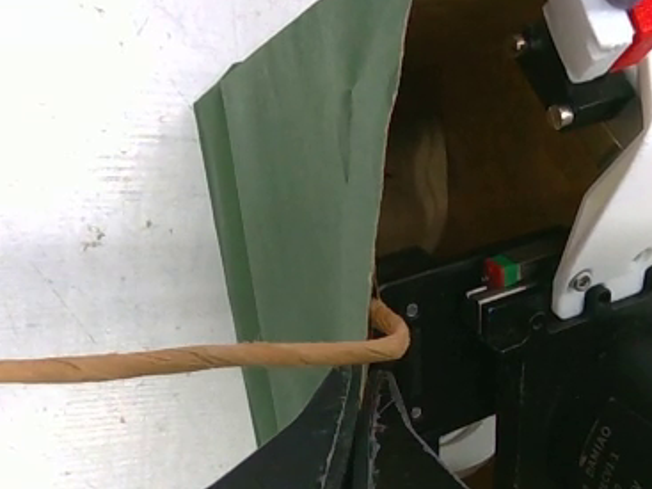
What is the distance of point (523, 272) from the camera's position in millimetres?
168

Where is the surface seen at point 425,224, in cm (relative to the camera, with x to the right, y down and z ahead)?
(5.2, -1.0, 36.0)

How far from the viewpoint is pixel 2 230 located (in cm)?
33.6

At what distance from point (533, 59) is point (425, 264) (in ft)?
0.176

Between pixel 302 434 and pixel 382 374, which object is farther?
pixel 382 374

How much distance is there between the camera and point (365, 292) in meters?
0.150

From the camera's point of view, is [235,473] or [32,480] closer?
[235,473]

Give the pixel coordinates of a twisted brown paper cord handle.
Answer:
[89, 365]

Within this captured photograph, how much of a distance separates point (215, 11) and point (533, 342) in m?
0.264

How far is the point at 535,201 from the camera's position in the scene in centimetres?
29.8

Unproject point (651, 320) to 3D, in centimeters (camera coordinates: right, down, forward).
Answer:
(8.4, 2.0, 17.3)

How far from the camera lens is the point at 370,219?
145mm

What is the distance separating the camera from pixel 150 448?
1.191 feet

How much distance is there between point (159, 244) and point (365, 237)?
9.08 inches

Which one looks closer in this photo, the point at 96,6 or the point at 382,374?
the point at 382,374

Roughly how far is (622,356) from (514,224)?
0.515 feet

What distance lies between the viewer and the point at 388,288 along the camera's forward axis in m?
0.167

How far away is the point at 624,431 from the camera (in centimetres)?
15.2

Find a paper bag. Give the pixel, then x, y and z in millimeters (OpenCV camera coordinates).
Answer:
(294, 205), at (-8, -10, 196)
